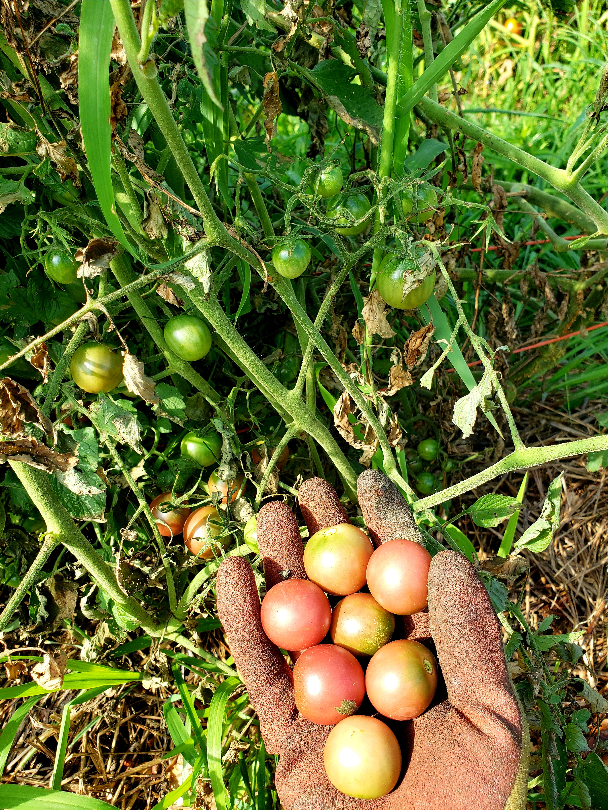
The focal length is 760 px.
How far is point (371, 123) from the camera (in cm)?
38.3
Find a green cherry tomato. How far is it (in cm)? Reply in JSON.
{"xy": [396, 281], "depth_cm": 33.0}
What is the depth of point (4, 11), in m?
0.29
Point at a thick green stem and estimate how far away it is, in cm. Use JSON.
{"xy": [77, 541], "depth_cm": 35.9}
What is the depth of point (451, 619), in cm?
32.0
